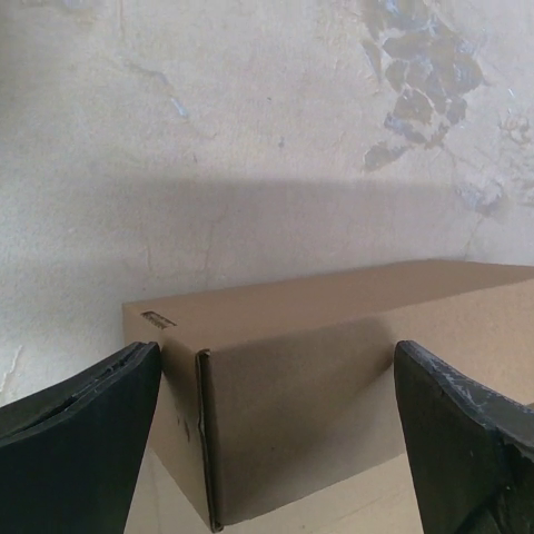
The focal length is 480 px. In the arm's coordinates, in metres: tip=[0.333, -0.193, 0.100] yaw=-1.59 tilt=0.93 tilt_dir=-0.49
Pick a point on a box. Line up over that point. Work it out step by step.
Box: pixel (275, 422)
Where the gripper would land: (275, 352)
Gap right in the image ≈ -0.008 m
Gap up in the image ≈ -0.016 m
Image right, in the arm's axes = (cos(yaw), sin(yaw)) = (cos(-1.59), sin(-1.59)) = (-0.019, -1.000)
Image up, in the arm's axes = (-sin(yaw), cos(yaw)) = (1.000, -0.019)
Move = gap right × image right + gap up × image up = -0.008 × (-0.019, -1.000) + (-0.016) × (1.000, -0.019) = (-0.016, 0.008) m
Target = tip + move = (0.333, -0.193) + (-0.016, 0.008) = (0.317, -0.185) m
Distance to move = √((-0.016)² + 0.008²) = 0.018 m
Lined up already (within 0.02 m)? 0.018 < 0.02, so yes
